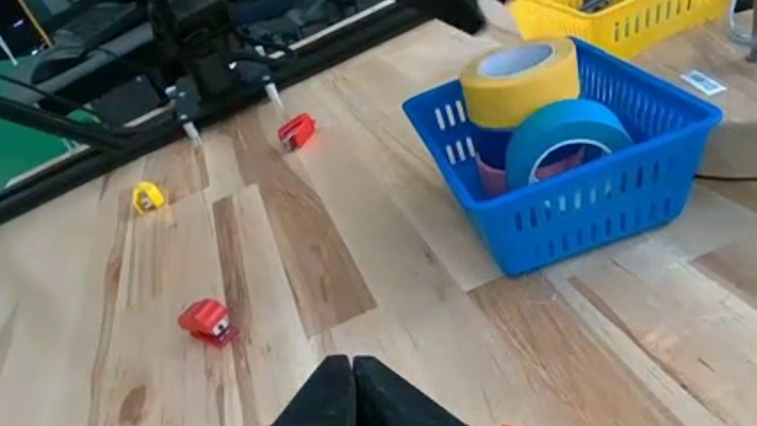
Would packing the yellow tape roll seen at x=518, y=77 away shrink the tally of items right of the gripper in the camera's view?
yes
For the yellow tape roll seen at x=518, y=77 to be kept by the crop, which half of the frame should be trimmed off, left or right?
left
